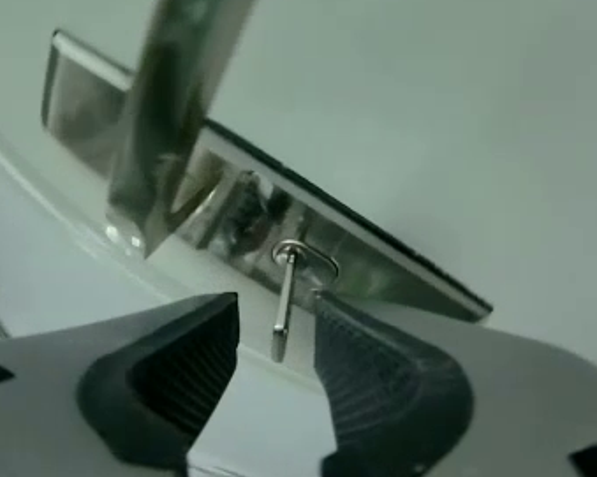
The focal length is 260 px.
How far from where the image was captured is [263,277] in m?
0.18

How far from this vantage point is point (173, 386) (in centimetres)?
7.6

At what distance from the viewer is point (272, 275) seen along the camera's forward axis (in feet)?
0.58

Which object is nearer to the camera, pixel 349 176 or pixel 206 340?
pixel 206 340

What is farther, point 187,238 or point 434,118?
point 187,238

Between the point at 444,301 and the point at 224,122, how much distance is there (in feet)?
0.60

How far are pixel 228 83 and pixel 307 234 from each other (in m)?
0.10

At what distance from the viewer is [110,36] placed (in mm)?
100

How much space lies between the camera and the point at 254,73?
0.12 metres

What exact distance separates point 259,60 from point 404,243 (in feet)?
0.43

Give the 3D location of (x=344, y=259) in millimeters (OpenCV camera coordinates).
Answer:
(27, 13, 164)

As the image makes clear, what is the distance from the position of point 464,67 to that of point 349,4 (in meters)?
0.06

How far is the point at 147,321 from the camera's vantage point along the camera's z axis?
0.262 ft

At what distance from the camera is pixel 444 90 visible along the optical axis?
107 mm

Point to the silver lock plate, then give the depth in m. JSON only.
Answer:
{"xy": [383, 264], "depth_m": 0.164}

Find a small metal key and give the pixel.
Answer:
[286, 294]

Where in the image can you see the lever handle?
(187,53)

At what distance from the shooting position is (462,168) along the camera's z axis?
128 millimetres

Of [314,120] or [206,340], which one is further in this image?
[314,120]

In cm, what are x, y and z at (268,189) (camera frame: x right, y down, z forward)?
(-1.6, -2.6, 14.3)
